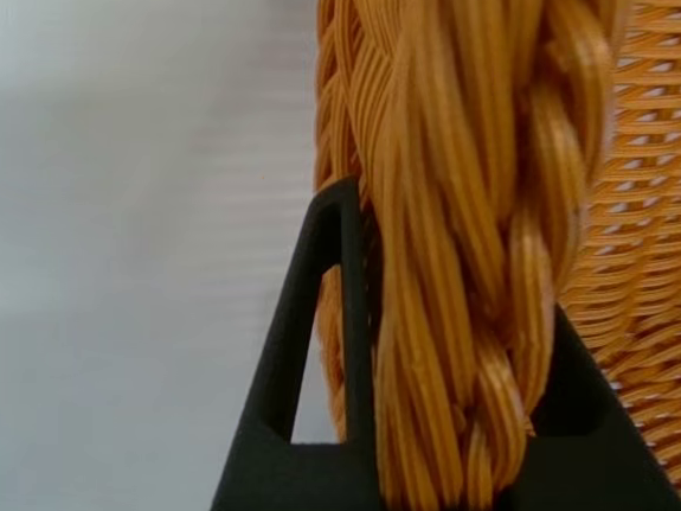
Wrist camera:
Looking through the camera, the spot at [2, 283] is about 184 mm away.
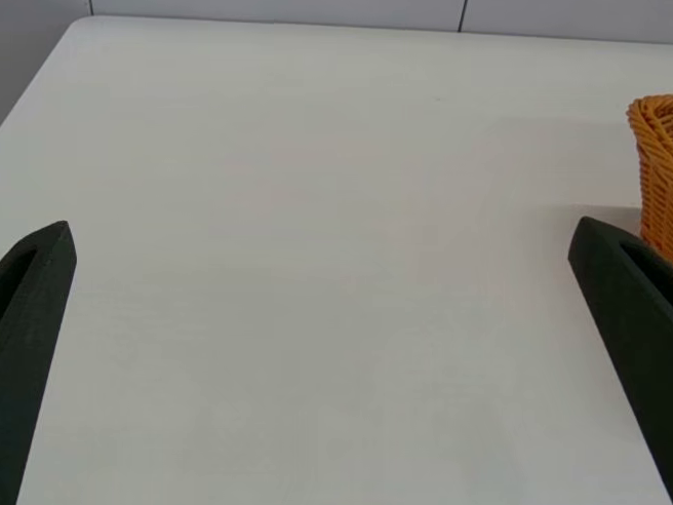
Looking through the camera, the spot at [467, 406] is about 366 mm away.
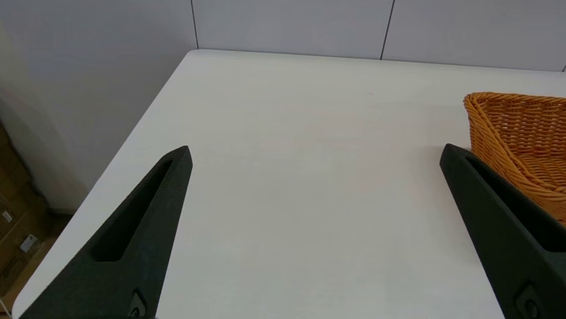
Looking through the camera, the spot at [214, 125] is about 509 mm away.
